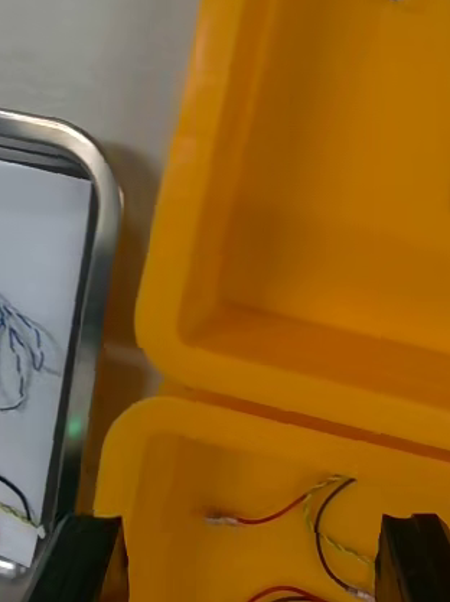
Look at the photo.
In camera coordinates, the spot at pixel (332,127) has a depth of 10 inches.
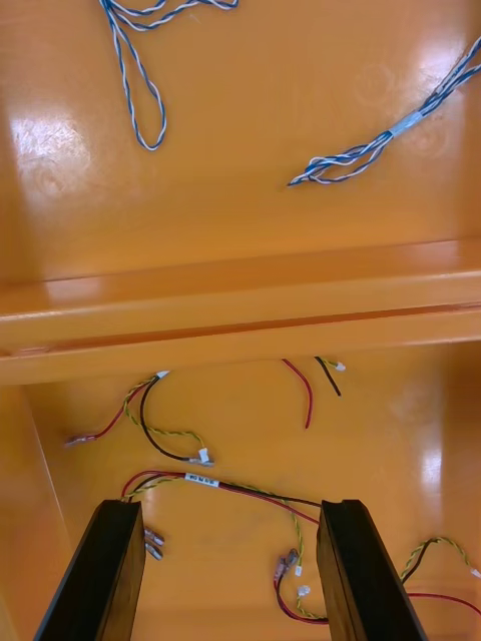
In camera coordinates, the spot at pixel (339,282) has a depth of 7 inches.
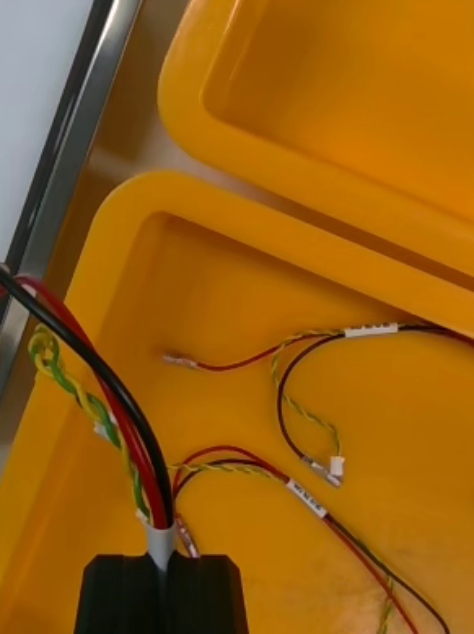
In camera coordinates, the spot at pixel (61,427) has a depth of 10 inches.
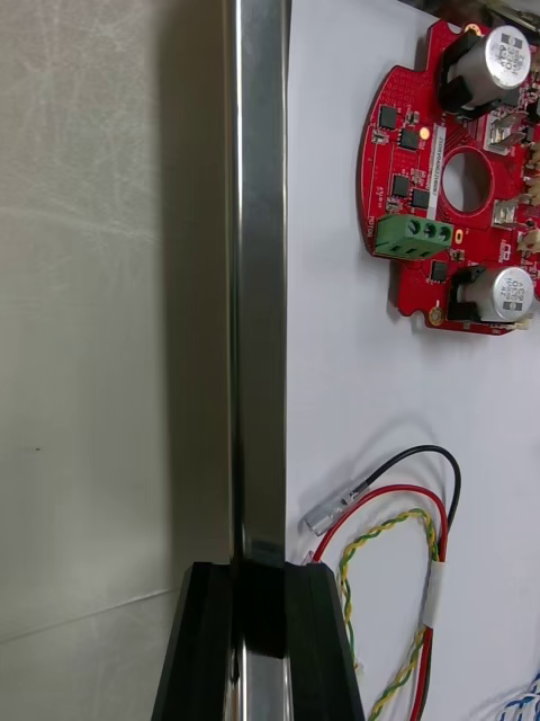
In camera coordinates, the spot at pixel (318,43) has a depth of 5 inches.
